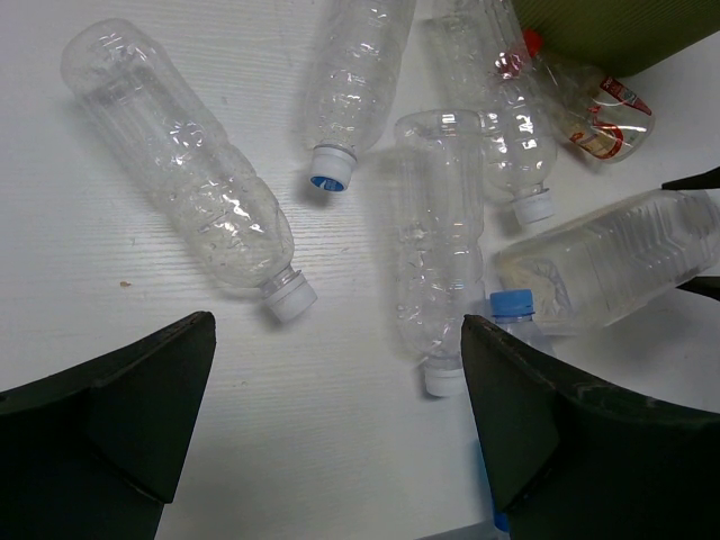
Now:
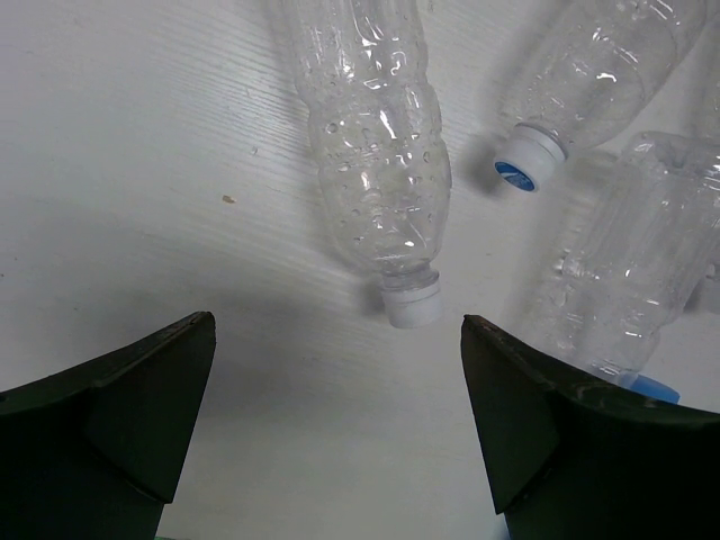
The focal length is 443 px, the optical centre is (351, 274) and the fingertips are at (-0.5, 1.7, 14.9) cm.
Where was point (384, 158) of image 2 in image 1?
[217, 201]
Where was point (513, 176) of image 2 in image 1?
[326, 183]
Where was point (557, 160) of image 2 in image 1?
[348, 161]
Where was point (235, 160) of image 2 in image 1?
[120, 253]
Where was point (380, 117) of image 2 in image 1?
[203, 176]
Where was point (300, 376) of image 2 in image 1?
[238, 401]
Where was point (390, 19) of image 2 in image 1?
[183, 113]
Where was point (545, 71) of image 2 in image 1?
[319, 110]
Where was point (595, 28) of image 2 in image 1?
[337, 70]
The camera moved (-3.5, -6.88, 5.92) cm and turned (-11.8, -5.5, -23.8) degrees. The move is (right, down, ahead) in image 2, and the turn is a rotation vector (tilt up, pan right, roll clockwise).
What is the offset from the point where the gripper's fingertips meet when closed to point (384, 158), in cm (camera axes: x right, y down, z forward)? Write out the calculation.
Same point in image 1: (217, 201)
Lens distortion: small
Corrected for the turn = (217, 201) rotated by (11.8, 5.5, 23.8) degrees = (315, 65)
Disparity in y = 65 - 158 = -93 px
Pixels from centre = 65 - 274 = -209 px
Depth = (focal length * move down - pixels from centre * move ahead) / disparity = (443 * (-6.88) - (-209) * 5.92) / (-93) = (-3047.84 - (-1237.28)) / (-93) = -1810.56 / (-93) = 19.5 cm
Right of the camera = (x - centre x) * depth / focal length = (384 - 351) * 19.5 / 443 = 1.5 cm
Down from the camera = (y - centre y) * depth / focal length = (158 - 274) * 19.5 / 443 = -5.1 cm
Offset = (right, down, depth) - fingertips = (1.5, -5.1, 19.5) - (-0.5, 1.7, 14.9) = (2.0, -6.8, 4.6) cm
Would closing now pinch that exact spot? no
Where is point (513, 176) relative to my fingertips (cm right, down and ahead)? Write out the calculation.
Same point in image 1: (326, 183)
Lens distortion: small
Corrected for the turn = (326, 183) rotated by (11.8, 5.5, 23.8) degrees = (429, 91)
Disparity in y = 91 - 176 = -85 px
Pixels from centre = 91 - 274 = -183 px
Depth = (focal length * move down - pixels from centre * move ahead) / disparity = (443 * (-6.88) - (-183) * 5.92) / (-85) = (-3047.84 - (-1083.36)) / (-85) = -1964.48 / (-85) = 23.1 cm
Right of the camera = (x - centre x) * depth / focal length = (513 - 351) * 23.1 / 443 = 8.4 cm
Down from the camera = (y - centre y) * depth / focal length = (176 - 274) * 23.1 / 443 = -5.1 cm
Offset = (right, down, depth) - fingertips = (8.4, -5.1, 23.1) - (-0.5, 1.7, 14.9) = (8.9, -6.8, 8.2) cm
Would closing now pinch that exact spot? no
